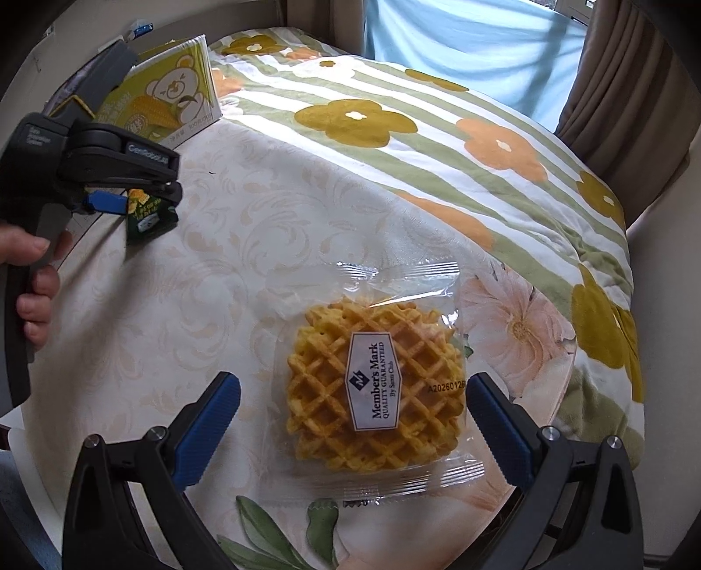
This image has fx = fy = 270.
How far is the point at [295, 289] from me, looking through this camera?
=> 6.2 inches.
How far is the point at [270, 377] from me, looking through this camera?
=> 5.3 inches.
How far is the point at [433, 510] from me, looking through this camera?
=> 4.0 inches.
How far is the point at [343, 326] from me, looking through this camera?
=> 4.8 inches.
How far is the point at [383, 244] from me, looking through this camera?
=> 6.8 inches.
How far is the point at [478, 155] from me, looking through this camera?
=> 21.1 inches.
